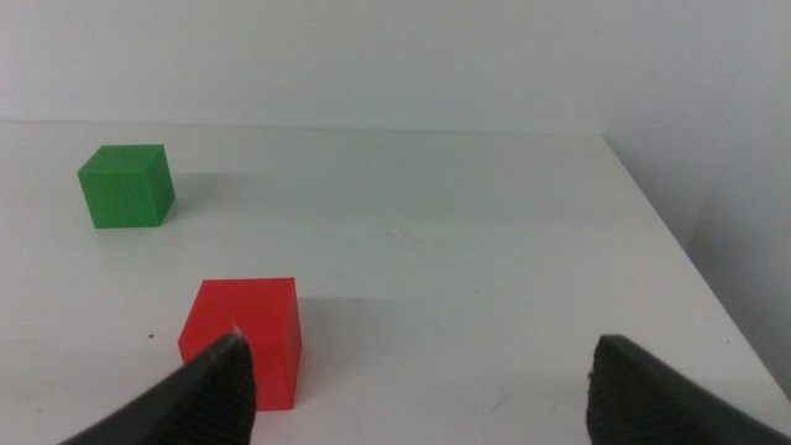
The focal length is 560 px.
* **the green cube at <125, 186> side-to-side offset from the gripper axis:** Left 8 in.
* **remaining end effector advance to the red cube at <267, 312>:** 6 in.
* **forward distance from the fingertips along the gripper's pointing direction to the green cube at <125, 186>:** 12 in.
